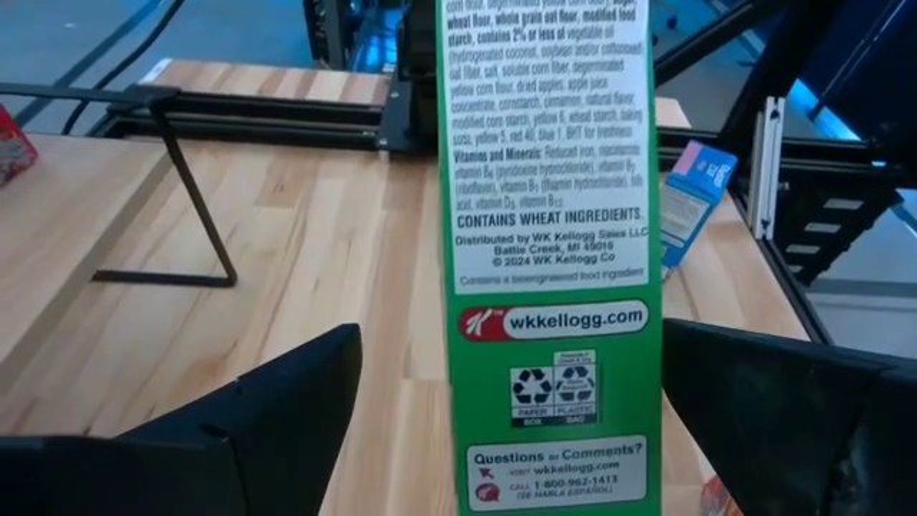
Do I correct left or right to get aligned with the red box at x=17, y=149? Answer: left
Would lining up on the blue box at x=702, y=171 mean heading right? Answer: yes
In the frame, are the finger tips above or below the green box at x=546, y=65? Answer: below
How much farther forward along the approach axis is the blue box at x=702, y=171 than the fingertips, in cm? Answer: around 28.4 centimeters
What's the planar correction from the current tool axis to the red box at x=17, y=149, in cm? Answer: 26.5 centimeters left and 2.7 centimeters up
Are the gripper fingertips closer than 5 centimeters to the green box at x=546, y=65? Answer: no
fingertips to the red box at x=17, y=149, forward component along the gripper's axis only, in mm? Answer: around 171 millimeters
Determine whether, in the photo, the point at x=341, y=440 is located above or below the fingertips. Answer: below
